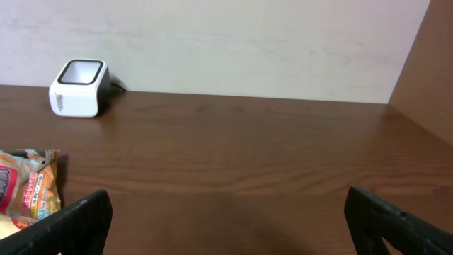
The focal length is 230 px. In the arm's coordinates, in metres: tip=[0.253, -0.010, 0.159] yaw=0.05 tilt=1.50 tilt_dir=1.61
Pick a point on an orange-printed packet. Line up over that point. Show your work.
Orange-printed packet: at (29, 195)
Spot straight below the gripper: below the image
Gap right in the image ~ -0.212 m
Gap up in the image ~ 0.120 m
Image right, in the arm's axes = (cos(yaw), sin(yaw)) = (cos(0.05), sin(0.05)) = (0.999, 0.050)
Image up, in the arm's axes = (-sin(yaw), cos(yaw)) = (-0.050, 0.999)
Move = gap right * image right + gap up * image up = -0.212 * (0.999, 0.050) + 0.120 * (-0.050, 0.999) = (-0.218, 0.109) m
Goal = tip + move = (0.253, -0.010) + (-0.218, 0.109) = (0.035, 0.099) m
Length of the move = sqrt((-0.218)**2 + 0.109**2) = 0.244 m
Lined up before the move (within 0.02 m)? 0.244 >= 0.02, so no
